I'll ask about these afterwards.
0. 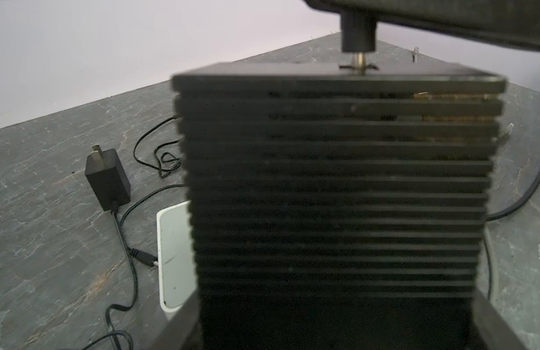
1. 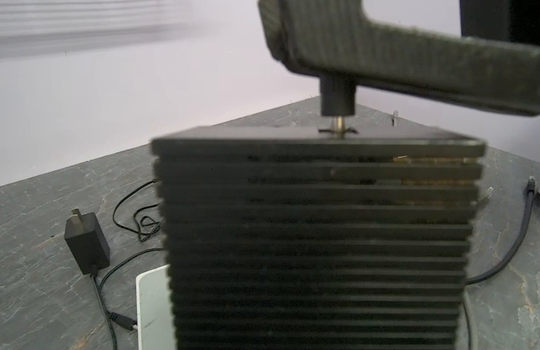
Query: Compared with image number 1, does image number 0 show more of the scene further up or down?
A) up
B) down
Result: B)
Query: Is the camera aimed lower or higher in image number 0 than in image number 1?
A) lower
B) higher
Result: A)
